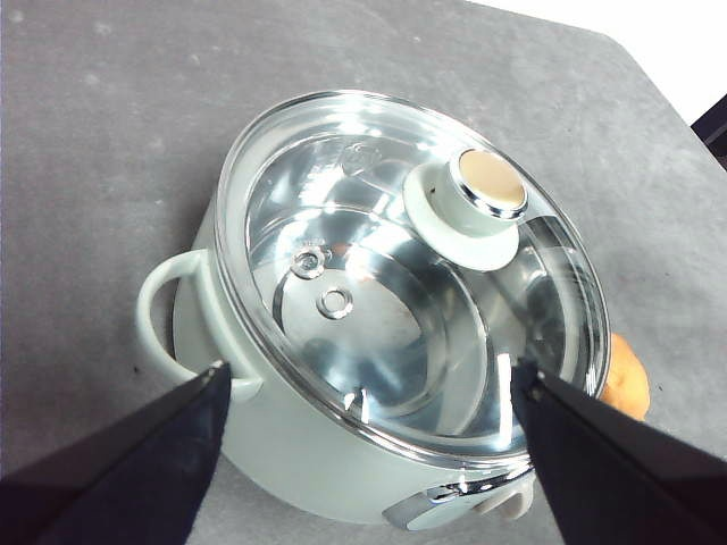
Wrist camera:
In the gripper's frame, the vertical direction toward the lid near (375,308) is down.
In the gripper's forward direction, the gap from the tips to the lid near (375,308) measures 25.5 cm.
